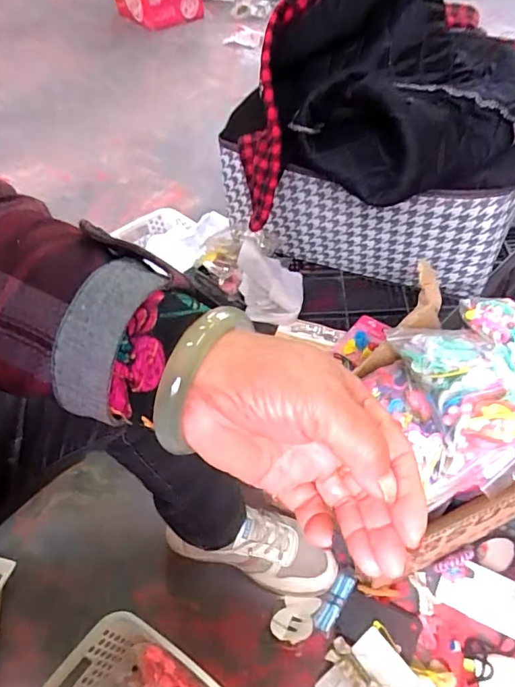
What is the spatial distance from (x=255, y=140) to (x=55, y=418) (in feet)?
1.45

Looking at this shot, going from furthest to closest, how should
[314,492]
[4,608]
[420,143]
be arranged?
[4,608], [420,143], [314,492]

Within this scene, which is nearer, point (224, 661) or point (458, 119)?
point (458, 119)

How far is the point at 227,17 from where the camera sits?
89.59 inches

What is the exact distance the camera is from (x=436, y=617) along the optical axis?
55.8 centimetres

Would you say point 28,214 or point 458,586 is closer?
point 28,214

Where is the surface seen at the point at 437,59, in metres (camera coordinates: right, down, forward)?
(0.200, -0.312, 0.522)

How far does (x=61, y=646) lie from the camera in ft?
1.98

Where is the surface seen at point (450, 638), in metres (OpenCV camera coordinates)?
(0.239, 0.366, 0.539)

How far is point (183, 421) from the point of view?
217 millimetres

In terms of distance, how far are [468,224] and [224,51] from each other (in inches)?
69.02

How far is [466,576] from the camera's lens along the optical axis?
22.67 inches

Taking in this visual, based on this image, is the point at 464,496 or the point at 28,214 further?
the point at 464,496

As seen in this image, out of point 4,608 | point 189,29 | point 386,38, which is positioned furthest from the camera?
point 189,29

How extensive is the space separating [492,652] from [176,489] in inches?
17.14

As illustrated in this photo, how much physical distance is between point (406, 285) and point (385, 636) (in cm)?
47.3

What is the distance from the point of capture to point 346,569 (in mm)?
606

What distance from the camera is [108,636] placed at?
1.753 feet

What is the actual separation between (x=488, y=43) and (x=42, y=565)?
35.61 inches

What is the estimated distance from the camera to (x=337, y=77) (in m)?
0.49

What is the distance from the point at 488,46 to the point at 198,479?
2.001 feet

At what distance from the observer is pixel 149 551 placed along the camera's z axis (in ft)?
2.18

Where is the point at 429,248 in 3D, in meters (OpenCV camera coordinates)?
(0.227, -0.124, 0.607)
